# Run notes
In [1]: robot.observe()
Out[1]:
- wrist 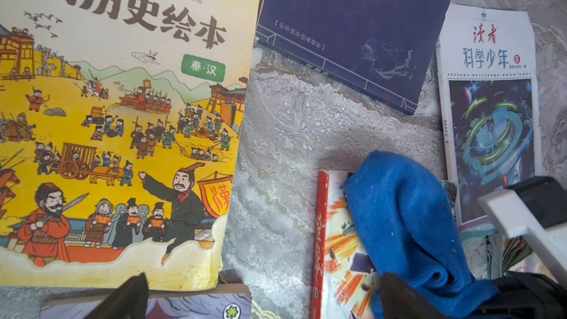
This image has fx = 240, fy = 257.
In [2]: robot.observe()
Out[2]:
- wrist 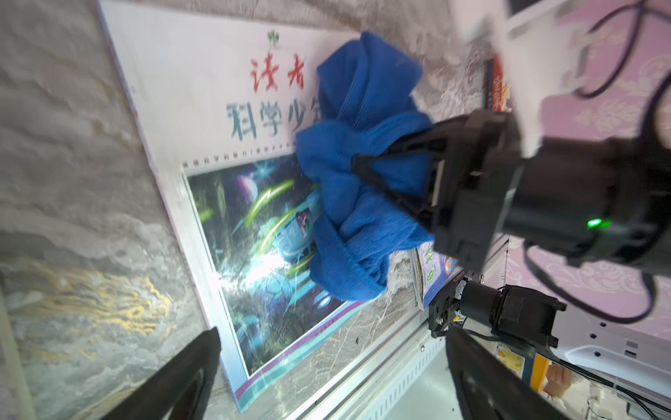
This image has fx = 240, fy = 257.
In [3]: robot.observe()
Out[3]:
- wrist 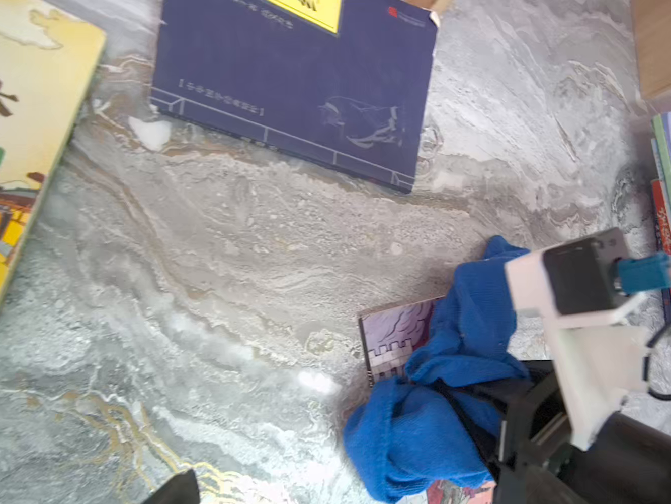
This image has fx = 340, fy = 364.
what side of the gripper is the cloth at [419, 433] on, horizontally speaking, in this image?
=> Right.
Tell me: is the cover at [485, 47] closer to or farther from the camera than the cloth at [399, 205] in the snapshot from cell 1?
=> Farther.
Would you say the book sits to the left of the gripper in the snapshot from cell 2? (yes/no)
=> Yes.
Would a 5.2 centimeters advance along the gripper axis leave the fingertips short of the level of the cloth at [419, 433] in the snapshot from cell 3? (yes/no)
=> Yes.
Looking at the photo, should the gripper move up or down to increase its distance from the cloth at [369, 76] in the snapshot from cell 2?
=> Down.
